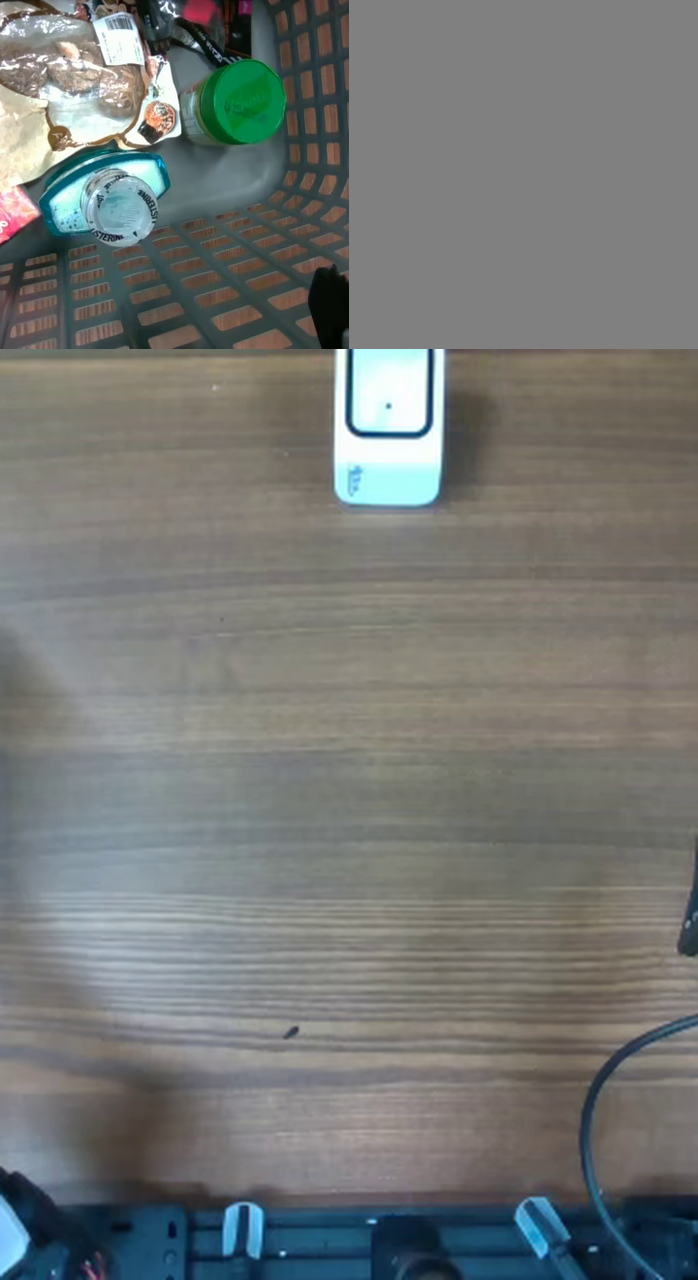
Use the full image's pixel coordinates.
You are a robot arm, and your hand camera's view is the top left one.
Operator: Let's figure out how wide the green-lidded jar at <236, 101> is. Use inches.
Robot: 2.4 inches
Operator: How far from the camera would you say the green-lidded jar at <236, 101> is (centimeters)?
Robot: 24.2 centimeters
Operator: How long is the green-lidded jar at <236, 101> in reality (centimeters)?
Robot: 9.0 centimeters
